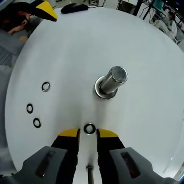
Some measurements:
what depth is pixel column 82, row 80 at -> 138 mm.
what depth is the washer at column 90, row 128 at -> 123 mm.
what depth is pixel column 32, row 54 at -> 144 mm.
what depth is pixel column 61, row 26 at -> 169 mm.
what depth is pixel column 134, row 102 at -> 137 mm.
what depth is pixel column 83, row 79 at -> 139 mm.
